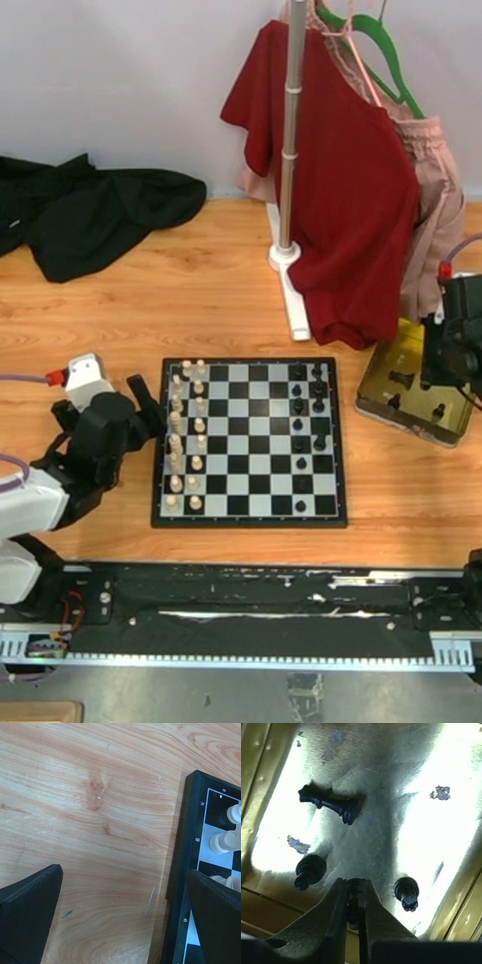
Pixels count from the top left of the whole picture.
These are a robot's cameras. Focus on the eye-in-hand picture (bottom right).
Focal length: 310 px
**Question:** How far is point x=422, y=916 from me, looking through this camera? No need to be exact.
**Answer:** 23 centimeters

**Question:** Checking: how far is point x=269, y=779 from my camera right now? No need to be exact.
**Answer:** 21 centimeters

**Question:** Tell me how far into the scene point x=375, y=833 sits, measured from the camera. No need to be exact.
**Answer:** 22 centimeters

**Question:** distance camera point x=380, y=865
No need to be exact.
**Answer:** 22 centimeters

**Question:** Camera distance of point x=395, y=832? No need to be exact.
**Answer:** 22 centimeters

